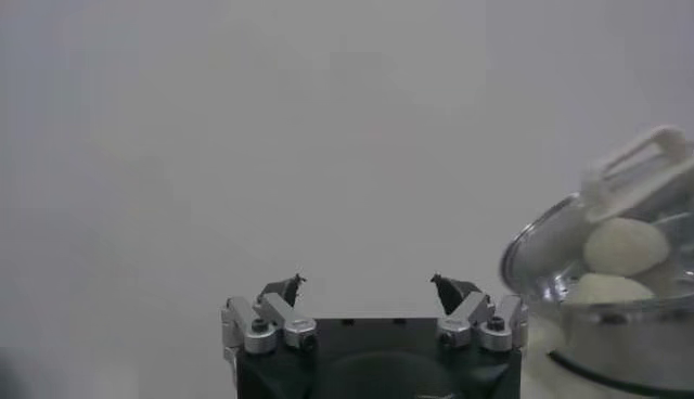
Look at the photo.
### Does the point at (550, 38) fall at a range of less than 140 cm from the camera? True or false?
True

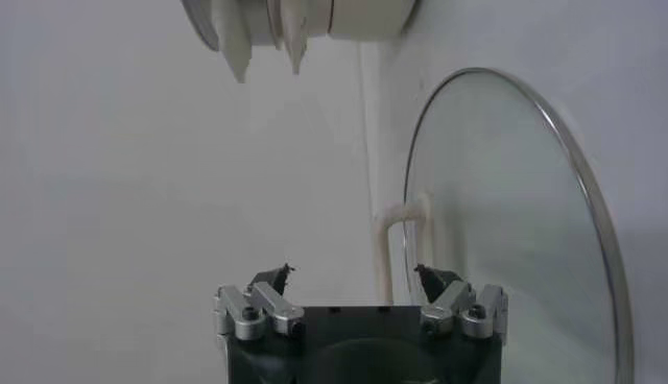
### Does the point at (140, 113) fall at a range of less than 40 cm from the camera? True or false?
False

